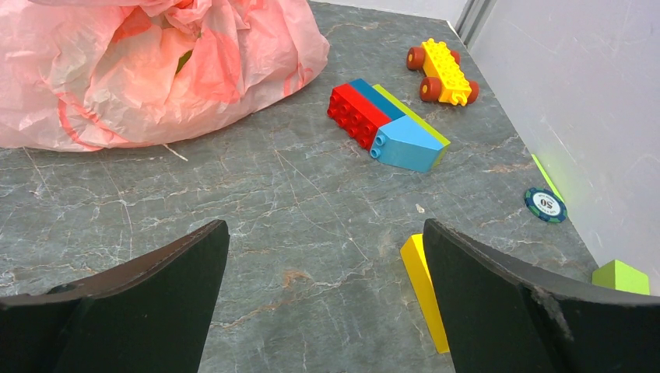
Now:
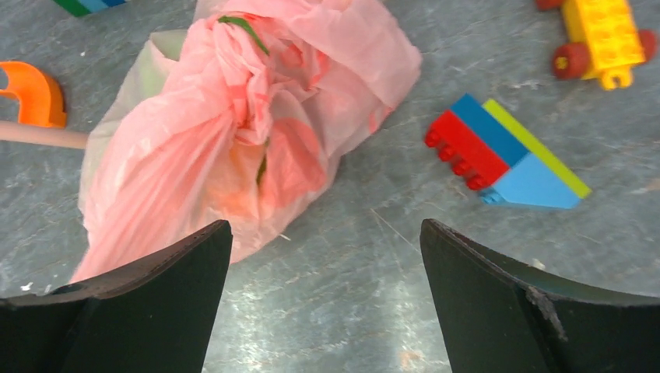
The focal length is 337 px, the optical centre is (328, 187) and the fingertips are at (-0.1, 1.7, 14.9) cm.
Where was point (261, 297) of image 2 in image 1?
[134, 203]
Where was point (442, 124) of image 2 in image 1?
[342, 90]
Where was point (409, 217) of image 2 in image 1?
[308, 161]
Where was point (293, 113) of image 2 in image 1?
[227, 28]
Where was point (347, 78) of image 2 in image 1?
[275, 17]
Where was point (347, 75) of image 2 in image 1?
[276, 13]
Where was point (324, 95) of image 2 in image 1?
[253, 34]
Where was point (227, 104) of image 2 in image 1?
out of view
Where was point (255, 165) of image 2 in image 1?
[182, 50]
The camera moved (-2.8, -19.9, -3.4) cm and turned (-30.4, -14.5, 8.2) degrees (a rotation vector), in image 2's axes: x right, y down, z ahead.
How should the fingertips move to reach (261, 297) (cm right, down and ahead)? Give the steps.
In image 1: (134, 203)
Lens distortion: small
With the camera's turn undone = (134, 203) rotated by (30.4, 14.5, -8.2) degrees = (214, 42)
Shift in y = 42 - 297 = -255 px
Pixels from centre = 42 - 187 = -145 px
Depth = (focal length * move down - pixels from centre * move ahead) / shift = (337 * (-19.9) - (-145) * (-3.4)) / (-255) = (-6706.3 - 493) / (-255) = -7199.3 / (-255) = 28.2 cm
Right of the camera = (x - centre x) * depth / focal length = (261 - 328) * 28.2 / 337 = -5.6 cm
Down from the camera = (y - centre y) * depth / focal length = (297 - 187) * 28.2 / 337 = 9.2 cm
From the fingertips = (right, down, depth) - fingertips = (-5.6, 9.2, 28.2) - (-0.1, 1.7, 14.9) = (-5.5, 7.5, 13.3) cm
Between the fingers? no
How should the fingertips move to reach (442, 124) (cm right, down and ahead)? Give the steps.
In image 1: (342, 90)
Lens distortion: small
With the camera's turn undone = (342, 90) rotated by (30.4, 14.5, -8.2) degrees = (419, -191)
Shift in y = -191 - 124 = -315 px
Pixels from centre = -191 - 187 = -378 px
Depth = (focal length * move down - pixels from centre * move ahead) / shift = (337 * (-19.9) - (-378) * (-3.4)) / (-315) = (-6706.3 - 1285.2) / (-315) = -7991.5 / (-315) = 25.4 cm
Right of the camera = (x - centre x) * depth / focal length = (442 - 328) * 25.4 / 337 = 8.6 cm
Down from the camera = (y - centre y) * depth / focal length = (124 - 187) * 25.4 / 337 = -4.7 cm
From the fingertips = (right, down, depth) - fingertips = (8.6, -4.7, 25.4) - (-0.1, 1.7, 14.9) = (8.7, -6.4, 10.5) cm
Between the fingers? no
